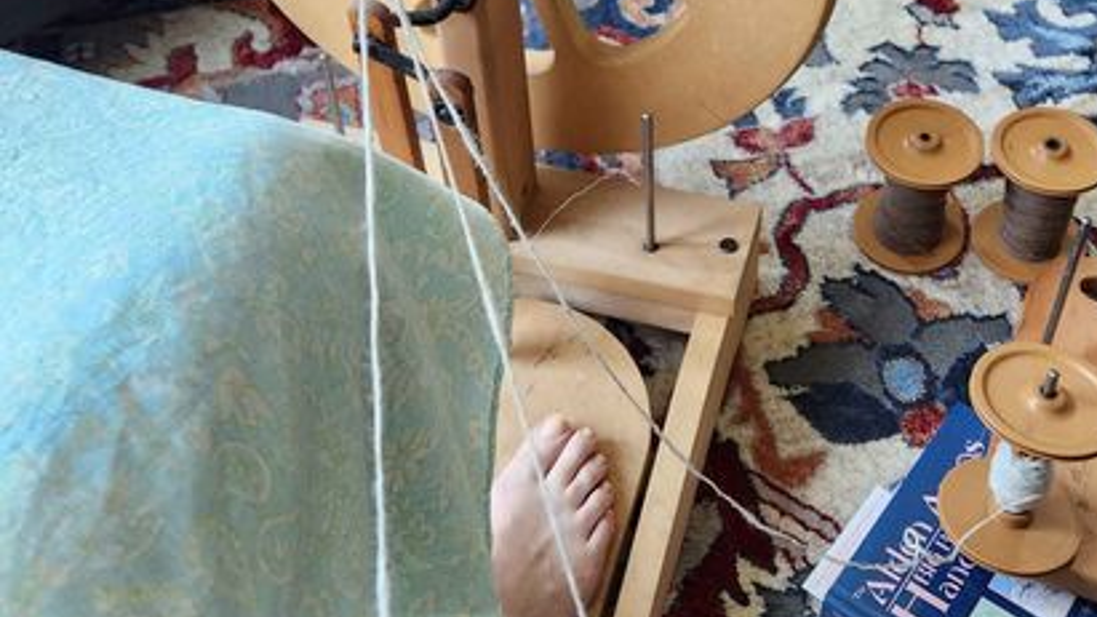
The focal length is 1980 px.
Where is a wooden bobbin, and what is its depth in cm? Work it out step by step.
Position in the image: (1034, 428)
Edges: (994, 570), (1060, 353)
Size in pixels = √((1060 - 994)² + (570 - 353)²) = 227 px
Physical size ≈ 12.1 cm
Distance from the camera = focal length · physical size / size in pixels = 1980 · 12.1 / 227 = 105.5 cm
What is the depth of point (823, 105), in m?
1.450
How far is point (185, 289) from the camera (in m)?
0.751
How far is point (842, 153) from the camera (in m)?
1.412
